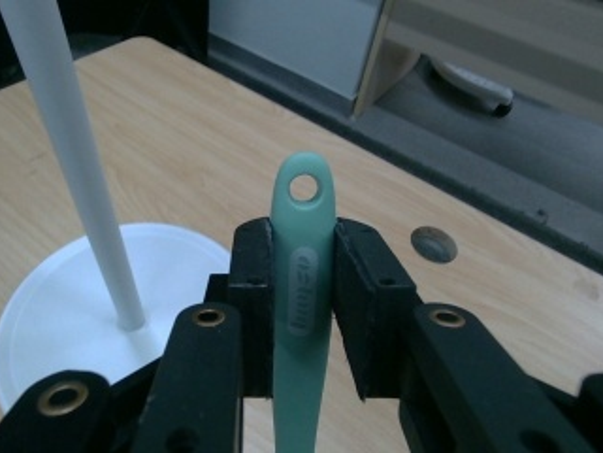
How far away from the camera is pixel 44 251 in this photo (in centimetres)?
35.8

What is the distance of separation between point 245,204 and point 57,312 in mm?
205

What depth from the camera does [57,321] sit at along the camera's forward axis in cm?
30.9

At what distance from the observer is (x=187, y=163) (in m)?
0.464

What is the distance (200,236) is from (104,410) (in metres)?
0.340

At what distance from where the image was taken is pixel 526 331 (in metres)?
0.389

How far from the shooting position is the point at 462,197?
1418mm

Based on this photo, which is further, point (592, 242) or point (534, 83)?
point (592, 242)

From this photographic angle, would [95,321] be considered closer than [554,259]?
Yes

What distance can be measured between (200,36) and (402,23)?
2.645ft

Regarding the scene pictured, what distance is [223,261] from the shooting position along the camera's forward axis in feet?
1.216

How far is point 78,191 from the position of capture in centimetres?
19.6

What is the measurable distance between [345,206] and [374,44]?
1.142m

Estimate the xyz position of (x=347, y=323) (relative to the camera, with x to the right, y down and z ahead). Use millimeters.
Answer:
(10, 21, 92)

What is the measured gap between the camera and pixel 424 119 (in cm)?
168.7

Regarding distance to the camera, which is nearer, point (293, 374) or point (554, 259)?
point (293, 374)

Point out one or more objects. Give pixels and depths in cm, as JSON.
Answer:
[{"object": "handle", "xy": [298, 304], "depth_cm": 11.0}, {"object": "pole", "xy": [70, 159], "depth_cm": 18.0}]

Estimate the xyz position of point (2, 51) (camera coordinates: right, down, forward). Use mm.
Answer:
(-1013, -592, 1298)
